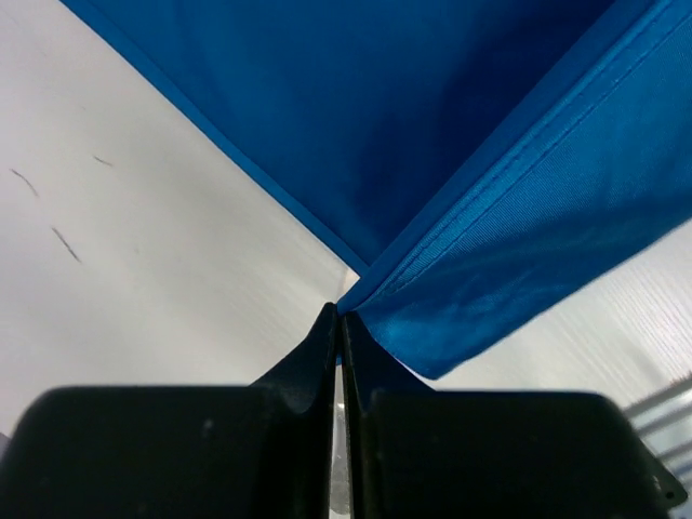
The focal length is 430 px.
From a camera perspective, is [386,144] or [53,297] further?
[53,297]

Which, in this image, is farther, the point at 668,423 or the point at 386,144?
the point at 668,423

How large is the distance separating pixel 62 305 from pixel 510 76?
0.301 meters

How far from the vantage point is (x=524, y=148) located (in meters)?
0.162

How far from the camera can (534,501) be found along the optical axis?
2.9 cm

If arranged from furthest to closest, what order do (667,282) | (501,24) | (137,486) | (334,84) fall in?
(667,282), (334,84), (501,24), (137,486)

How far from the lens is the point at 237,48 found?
0.197 m

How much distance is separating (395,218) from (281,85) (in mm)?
83

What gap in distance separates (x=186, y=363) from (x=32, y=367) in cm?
12.2

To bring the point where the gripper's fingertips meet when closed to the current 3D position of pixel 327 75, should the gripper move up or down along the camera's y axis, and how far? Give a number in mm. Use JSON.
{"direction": "up", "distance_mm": 104}

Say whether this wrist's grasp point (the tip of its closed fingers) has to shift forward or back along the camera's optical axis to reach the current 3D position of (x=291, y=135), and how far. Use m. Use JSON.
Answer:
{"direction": "forward", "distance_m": 0.063}

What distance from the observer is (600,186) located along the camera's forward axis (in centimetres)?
17.8

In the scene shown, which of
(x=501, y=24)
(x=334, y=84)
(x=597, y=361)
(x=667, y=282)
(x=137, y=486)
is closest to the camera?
(x=137, y=486)

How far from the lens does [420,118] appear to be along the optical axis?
0.192 m

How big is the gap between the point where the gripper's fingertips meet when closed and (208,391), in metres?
0.116

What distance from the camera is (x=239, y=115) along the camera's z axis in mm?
212

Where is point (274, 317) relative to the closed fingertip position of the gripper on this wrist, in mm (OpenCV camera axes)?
(-43, 17, 120)

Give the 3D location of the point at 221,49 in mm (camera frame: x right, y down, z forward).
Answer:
(-59, -100, 198)

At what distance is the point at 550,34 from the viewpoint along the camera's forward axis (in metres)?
0.164

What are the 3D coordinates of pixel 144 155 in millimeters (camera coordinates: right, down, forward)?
(-112, -59, 232)

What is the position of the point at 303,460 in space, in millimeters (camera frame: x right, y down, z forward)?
(-5, 25, 53)

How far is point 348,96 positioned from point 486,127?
6.4 cm

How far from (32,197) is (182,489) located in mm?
287

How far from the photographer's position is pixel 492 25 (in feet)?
0.558

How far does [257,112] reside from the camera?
21.0 cm

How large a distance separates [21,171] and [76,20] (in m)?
0.095

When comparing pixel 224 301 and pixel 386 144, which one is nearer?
pixel 386 144
